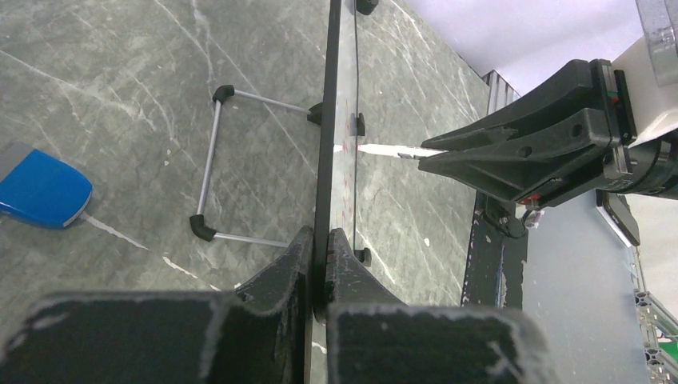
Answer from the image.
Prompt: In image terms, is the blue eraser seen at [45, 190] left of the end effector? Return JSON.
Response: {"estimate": true}

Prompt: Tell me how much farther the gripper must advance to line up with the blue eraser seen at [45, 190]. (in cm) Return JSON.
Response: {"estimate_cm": 6.0}

